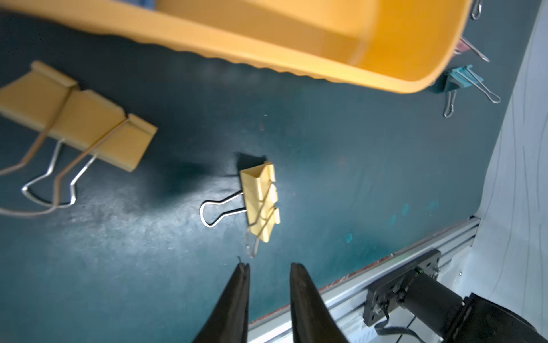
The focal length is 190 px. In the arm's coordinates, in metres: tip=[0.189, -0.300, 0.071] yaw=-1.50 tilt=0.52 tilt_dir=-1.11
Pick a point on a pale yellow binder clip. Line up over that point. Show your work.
Pale yellow binder clip: at (260, 202)
Where the gripper would land: (232, 214)
Offset right in the picture ≈ 0.019 m
Offset up in the picture ≈ 0.011 m
Picture right, in the arm's axes = (cos(yaw), sin(yaw)) = (cos(-1.50), sin(-1.50)) = (0.071, -0.997)
Picture up, in the arm's axes = (-sin(yaw), cos(yaw)) = (0.997, 0.071)
Move = offset right * picture right + offset up * picture up = 0.019 * (0.071, -0.997) + 0.011 * (0.997, 0.071) = (0.012, -0.018) m
Goal = tip + move = (0.189, -0.300) + (0.012, -0.018) = (0.201, -0.318) m
Distance to move = sqrt(0.012^2 + (-0.018)^2) = 0.022 m
Lined up already (within 0.02 m)? 0.022 >= 0.02, so no
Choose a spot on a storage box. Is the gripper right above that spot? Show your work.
Storage box: at (266, 59)
Where the gripper would land: (232, 214)
Offset right in the picture ≈ -0.003 m
Offset up in the picture ≈ 0.089 m
Picture right, in the arm's axes = (cos(yaw), sin(yaw)) = (cos(-1.50), sin(-1.50)) = (0.071, -0.997)
Picture up, in the arm's axes = (-sin(yaw), cos(yaw)) = (0.997, 0.071)
Move = offset right * picture right + offset up * picture up = -0.003 * (0.071, -0.997) + 0.089 * (0.997, 0.071) = (0.089, 0.009) m
Goal = tip + move = (0.189, -0.300) + (0.089, 0.009) = (0.278, -0.291) m
Distance to move = sqrt(0.089^2 + 0.009^2) = 0.089 m
Lined up (within 0.02 m)? 0.089 >= 0.02, so no
